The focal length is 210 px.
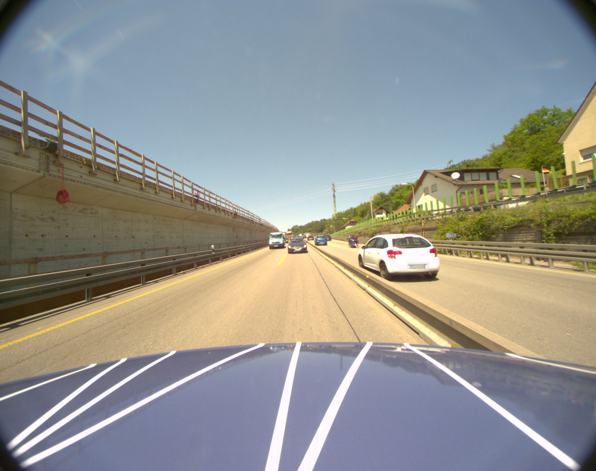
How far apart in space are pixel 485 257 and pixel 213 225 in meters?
22.8

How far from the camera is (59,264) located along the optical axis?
6804mm

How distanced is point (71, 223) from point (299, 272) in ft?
31.8

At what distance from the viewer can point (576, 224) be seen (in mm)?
8267

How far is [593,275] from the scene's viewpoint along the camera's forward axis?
720 centimetres

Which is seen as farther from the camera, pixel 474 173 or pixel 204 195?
pixel 474 173

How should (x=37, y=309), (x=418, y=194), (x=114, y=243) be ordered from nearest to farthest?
(x=37, y=309) → (x=114, y=243) → (x=418, y=194)

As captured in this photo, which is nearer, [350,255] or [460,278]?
[460,278]

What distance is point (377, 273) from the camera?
7228 mm

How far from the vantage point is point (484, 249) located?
11277mm

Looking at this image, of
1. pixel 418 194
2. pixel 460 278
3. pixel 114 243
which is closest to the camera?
pixel 460 278

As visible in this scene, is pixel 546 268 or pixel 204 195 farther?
pixel 204 195

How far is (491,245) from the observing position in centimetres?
1047

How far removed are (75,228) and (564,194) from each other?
22.9 metres

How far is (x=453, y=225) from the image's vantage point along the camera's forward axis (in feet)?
48.3

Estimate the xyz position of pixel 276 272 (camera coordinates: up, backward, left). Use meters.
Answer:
(-1.63, -9.72, 1.03)

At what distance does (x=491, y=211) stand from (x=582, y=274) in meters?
5.76

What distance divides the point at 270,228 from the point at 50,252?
5393cm

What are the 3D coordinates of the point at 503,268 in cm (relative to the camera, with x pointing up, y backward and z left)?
(-131, -898, -876)

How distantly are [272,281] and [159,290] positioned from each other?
3.93m

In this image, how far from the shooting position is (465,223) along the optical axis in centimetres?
1383

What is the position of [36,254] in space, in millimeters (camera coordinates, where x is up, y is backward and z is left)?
(-597, -7453, 9338)

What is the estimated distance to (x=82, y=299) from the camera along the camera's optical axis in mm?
5714
